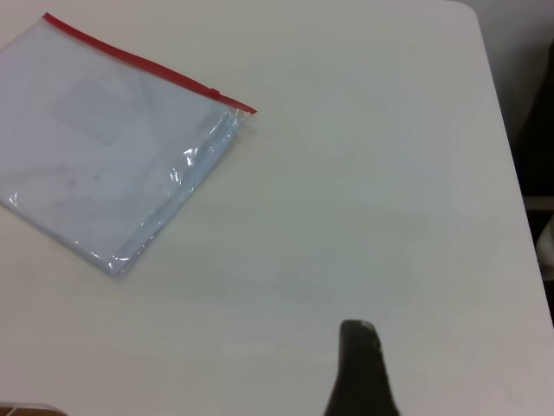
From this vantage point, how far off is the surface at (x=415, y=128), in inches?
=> Roughly 23.7 in.
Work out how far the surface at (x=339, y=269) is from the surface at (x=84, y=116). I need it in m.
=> Around 0.328 m, point to point.
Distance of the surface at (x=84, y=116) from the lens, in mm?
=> It's roughly 589 mm from the lens.
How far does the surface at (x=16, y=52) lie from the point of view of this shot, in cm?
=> The surface at (x=16, y=52) sits about 63.5 cm away.
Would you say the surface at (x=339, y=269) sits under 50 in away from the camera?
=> Yes.
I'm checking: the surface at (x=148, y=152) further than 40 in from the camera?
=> No.
